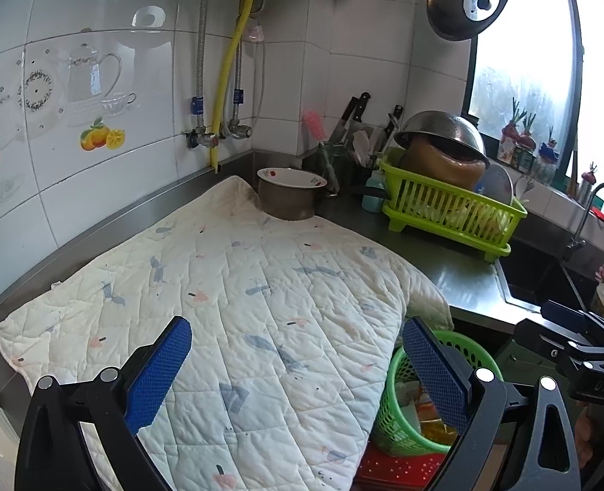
Range to the spot at x=460, y=86? Answer: 25.1 inches.
Camera-to-quilted cloth @ x=252, y=310 range? Answer: 16.3 inches.
If you stretched a string from the quilted cloth @ x=252, y=310 straight to the spot at x=196, y=300, how long would it be? Answer: 3.9 inches.
So how far away from us is the spot at x=226, y=60 in this picture? Answer: 18.7 inches.
Less than 10 inches from the camera: is that where the spot at x=196, y=300 is? Answer: No.
how far is it the spot at x=227, y=74 to the spot at x=460, y=86 Answer: 28.6 inches.
From this vantage point, how far off is the spot at x=137, y=201? Answer: 18.2 inches.
What is the depth value of the spot at x=227, y=74? Answer: 19.9 inches.
